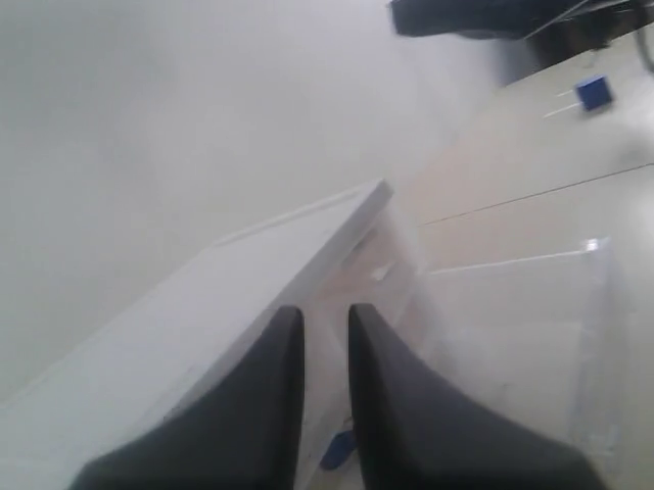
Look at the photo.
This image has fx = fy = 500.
Query: What's the z-distance of the beige table at pixel [531, 195] from the camera in m? Digits only.
Result: 0.861
Query: Between the spot at pixel [479, 338] and the spot at pixel [267, 348], which is further from where the shot was taken?
Result: spot at pixel [479, 338]
Query: Estimate the distance between the camera and the spot at pixel [613, 300]. (Unit: m) Digits only.
Result: 0.524
Query: Work out which of the spot at pixel [616, 473] and the spot at pixel [436, 108] is closer to the camera.
Result: spot at pixel [616, 473]
